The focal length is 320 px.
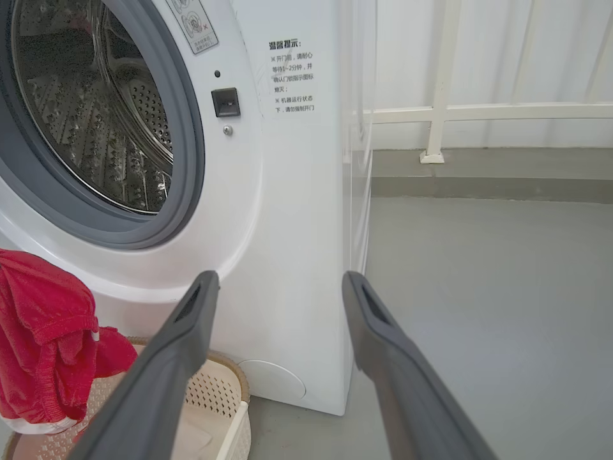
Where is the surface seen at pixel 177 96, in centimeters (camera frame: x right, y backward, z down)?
(-10.7, -24.8, -11.2)

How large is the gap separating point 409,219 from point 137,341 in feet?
2.37

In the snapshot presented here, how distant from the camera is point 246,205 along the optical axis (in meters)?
0.29

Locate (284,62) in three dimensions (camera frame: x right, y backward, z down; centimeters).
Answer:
(-1.5, -20.4, -11.0)

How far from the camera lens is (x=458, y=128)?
1.06 meters

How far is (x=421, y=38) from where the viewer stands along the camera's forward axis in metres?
0.88

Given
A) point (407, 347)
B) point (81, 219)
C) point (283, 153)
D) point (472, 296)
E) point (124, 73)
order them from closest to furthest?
point (407, 347), point (283, 153), point (81, 219), point (124, 73), point (472, 296)

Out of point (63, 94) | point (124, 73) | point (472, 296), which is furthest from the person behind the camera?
point (472, 296)

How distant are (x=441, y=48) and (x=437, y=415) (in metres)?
0.97

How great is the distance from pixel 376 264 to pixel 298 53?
60.4cm

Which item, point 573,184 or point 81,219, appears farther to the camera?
point 573,184

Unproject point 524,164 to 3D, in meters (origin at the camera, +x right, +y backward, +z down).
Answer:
(0.626, -0.968, -0.190)

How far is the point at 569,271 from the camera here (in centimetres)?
68.5

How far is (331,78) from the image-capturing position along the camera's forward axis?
205 millimetres

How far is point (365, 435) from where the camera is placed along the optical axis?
1.448 feet

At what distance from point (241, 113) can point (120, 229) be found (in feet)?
0.80

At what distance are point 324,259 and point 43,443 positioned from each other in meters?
0.44

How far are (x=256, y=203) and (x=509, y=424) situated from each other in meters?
0.46

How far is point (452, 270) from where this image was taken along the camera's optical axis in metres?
0.72

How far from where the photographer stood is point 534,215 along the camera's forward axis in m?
0.86

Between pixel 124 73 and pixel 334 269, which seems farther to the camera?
pixel 124 73

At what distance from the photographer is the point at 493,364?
52.3 centimetres

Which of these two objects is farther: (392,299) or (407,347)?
(392,299)
